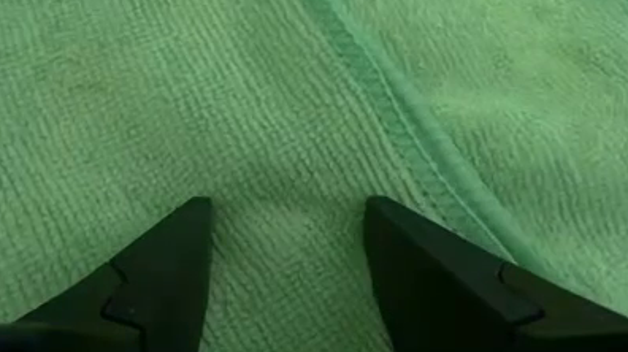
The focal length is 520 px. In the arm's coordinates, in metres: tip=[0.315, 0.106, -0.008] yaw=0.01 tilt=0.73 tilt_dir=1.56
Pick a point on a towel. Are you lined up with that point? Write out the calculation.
Towel: at (141, 46)
Going straight down, the gripper lands at: (298, 217)
Error right in the picture ~ -0.038 m
Error up in the picture ~ 0.041 m
Picture right, in the arm's axes = (cos(yaw), sin(yaw)) = (cos(0.01), sin(0.01)) = (1.000, 0.010)
Picture up, in the arm's axes = (-sin(yaw), cos(yaw)) = (-0.010, 1.000)
Move = error right * picture right + error up * picture up = -0.038 * (1.000, 0.010) + 0.041 * (-0.010, 1.000) = (-0.038, 0.041) m
Goal = tip + move = (0.315, 0.106) + (-0.038, 0.041) = (0.277, 0.147) m
Distance to move = sqrt((-0.038)**2 + 0.041**2) = 0.056 m
Lined up (within 0.02 m)? 0.056 >= 0.02, so no
